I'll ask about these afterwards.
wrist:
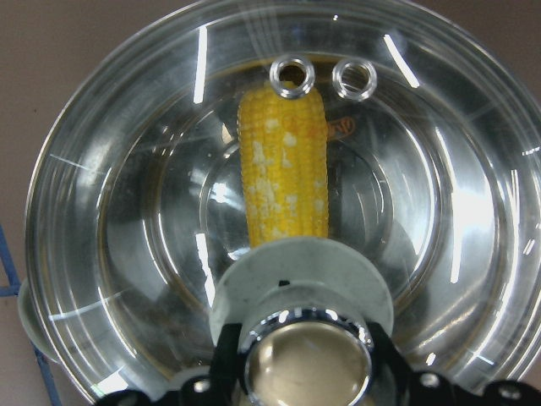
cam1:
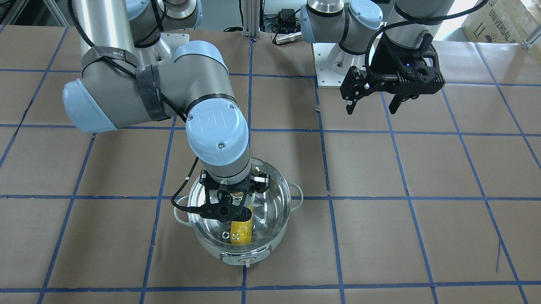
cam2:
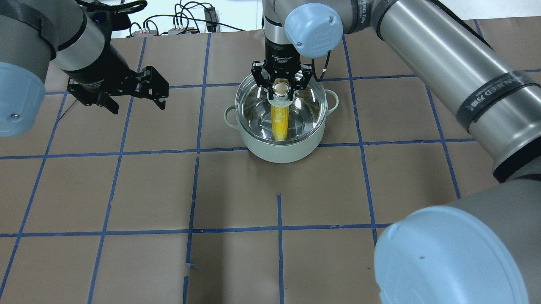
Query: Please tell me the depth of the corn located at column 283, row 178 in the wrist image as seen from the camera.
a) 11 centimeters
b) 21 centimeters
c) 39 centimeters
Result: b
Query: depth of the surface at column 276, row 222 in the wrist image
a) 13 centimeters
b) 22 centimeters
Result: b
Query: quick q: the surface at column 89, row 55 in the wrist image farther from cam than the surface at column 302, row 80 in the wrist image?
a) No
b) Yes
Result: b
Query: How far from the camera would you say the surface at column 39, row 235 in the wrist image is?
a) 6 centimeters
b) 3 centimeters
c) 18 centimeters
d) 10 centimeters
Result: c
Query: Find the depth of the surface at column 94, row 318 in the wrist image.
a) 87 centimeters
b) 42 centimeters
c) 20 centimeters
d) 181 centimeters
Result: c
